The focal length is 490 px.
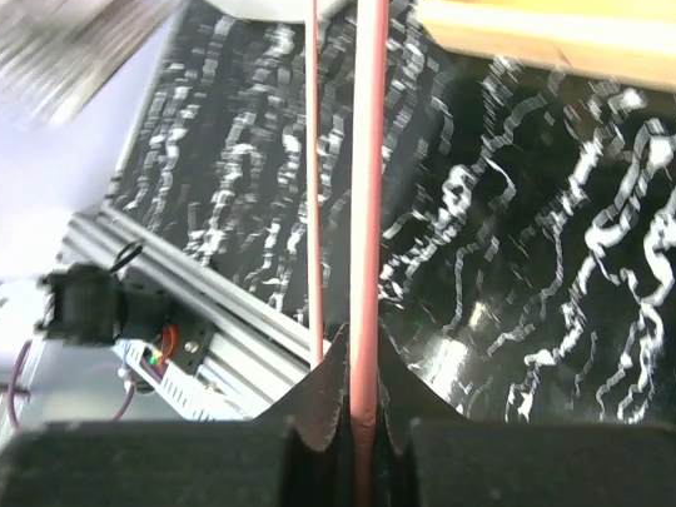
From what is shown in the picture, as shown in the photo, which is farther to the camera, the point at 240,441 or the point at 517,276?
the point at 517,276

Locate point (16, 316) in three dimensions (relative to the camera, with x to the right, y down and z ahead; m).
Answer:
(-0.309, 0.061, 0.486)

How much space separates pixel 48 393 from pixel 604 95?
2.776 ft

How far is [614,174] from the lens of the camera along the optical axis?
363mm

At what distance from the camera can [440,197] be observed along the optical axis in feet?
1.46

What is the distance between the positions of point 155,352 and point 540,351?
0.48 m

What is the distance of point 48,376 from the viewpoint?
78.7 centimetres

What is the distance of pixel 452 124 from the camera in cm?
45.3

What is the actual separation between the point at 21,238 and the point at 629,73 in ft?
2.75

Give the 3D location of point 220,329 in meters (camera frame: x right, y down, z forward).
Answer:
(-0.136, 0.090, 0.581)

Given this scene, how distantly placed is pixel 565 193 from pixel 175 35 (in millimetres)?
625

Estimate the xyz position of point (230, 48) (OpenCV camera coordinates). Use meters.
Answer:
(-0.142, -0.273, 0.668)

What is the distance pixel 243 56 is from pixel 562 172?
44.3 centimetres

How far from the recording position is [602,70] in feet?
1.23

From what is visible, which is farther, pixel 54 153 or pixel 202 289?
pixel 54 153

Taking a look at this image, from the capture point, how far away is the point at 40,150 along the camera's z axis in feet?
2.51

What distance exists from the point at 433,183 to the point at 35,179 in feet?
2.09

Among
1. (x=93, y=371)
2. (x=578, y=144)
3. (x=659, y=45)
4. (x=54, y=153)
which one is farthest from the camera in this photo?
(x=54, y=153)

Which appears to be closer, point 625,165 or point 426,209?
point 625,165

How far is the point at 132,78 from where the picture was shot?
2.653 feet

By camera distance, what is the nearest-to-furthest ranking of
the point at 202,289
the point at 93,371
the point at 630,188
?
the point at 630,188 → the point at 202,289 → the point at 93,371

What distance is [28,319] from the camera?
1.605 ft

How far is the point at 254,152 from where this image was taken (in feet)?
1.98
